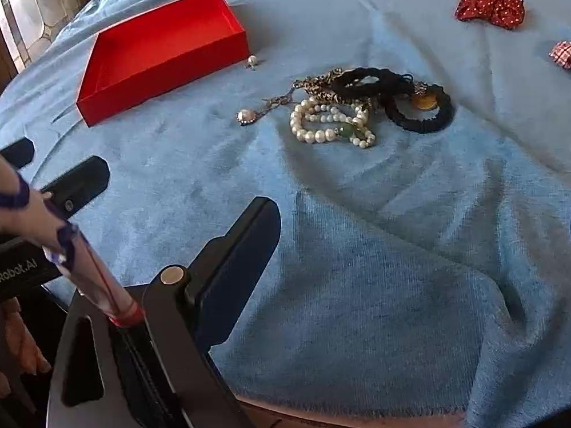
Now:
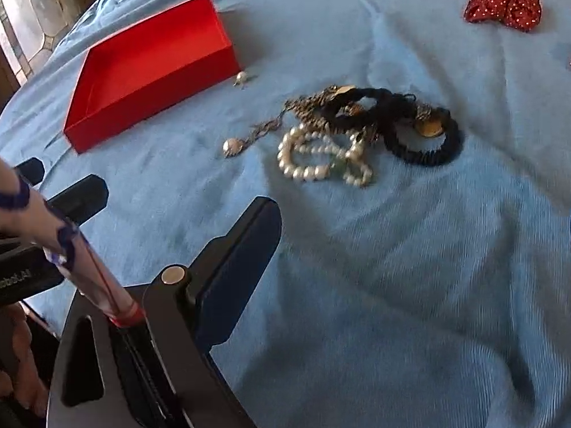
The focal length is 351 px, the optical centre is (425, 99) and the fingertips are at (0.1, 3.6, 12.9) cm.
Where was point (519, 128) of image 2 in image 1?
[503, 106]
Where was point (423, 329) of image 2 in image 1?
[424, 257]
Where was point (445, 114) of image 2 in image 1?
[439, 90]
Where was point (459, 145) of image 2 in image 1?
[451, 115]
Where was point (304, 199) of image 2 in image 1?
[315, 157]
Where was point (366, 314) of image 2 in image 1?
[373, 245]
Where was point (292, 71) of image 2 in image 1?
[299, 56]
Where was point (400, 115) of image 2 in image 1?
[399, 91]
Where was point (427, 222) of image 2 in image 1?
[425, 174]
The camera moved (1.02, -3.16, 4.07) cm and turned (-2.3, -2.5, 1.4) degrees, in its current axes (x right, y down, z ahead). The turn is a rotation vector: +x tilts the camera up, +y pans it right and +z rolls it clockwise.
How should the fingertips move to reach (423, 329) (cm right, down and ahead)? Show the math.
Match in image 1: (424, 257)
Lens distortion: too large to triangulate
Depth ~ 14.5 cm
Right of the camera ~ -0.1 cm
Down from the camera ~ 11.2 cm
From the fingertips = (right, down, depth) - fingertips = (-0.1, 11.2, 14.5) - (0.1, 3.6, 12.9) = (-0.2, 7.6, 1.6) cm
Between the fingers? no
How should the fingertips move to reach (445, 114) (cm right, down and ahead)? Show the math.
Match in image 1: (439, 90)
Lens distortion: small
Corrected for the turn = (439, 90) rotated by (2.3, 2.5, -1.4) degrees = (454, 75)
Disparity in y = 75 - 114 = -39 px
Pixels from centre = 75 - 99 = -24 px
Depth = (focal length * move down - pixels from centre * move ahead) / disparity = (351 * (-3.16) - (-24) * 4.07) / (-39) = (-1109.16 - (-97.68)) / (-39) = -1011.48 / (-39) = 25.9 cm
Right of the camera = (x - centre x) * depth / focal length = (445 - 425) * 25.9 / 351 = 1.5 cm
Down from the camera = (y - centre y) * depth / focal length = (114 - 99) * 25.9 / 351 = 1.1 cm
From the fingertips = (right, down, depth) - fingertips = (1.5, 1.1, 25.9) - (0.1, 3.6, 12.9) = (1.4, -2.5, 13.0) cm
Between the fingers? no
